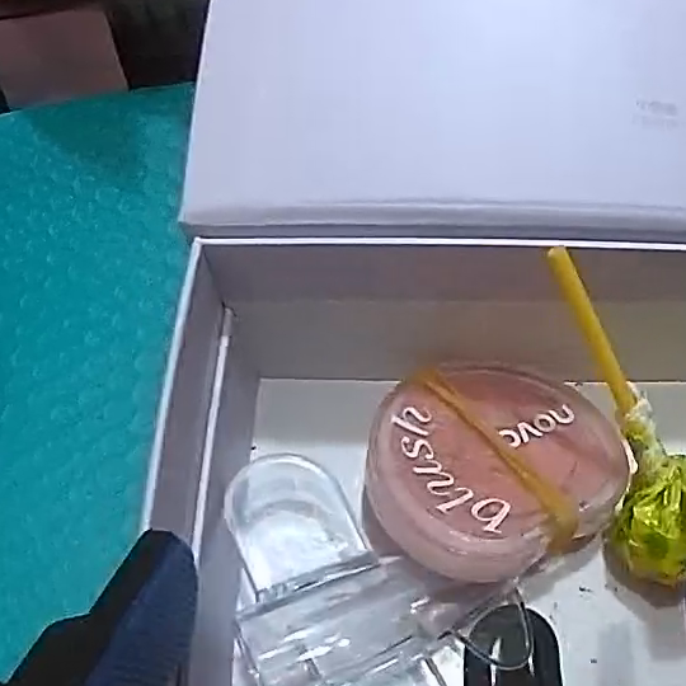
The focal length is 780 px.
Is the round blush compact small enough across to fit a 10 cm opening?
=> yes
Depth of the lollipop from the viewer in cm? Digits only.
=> 14.6
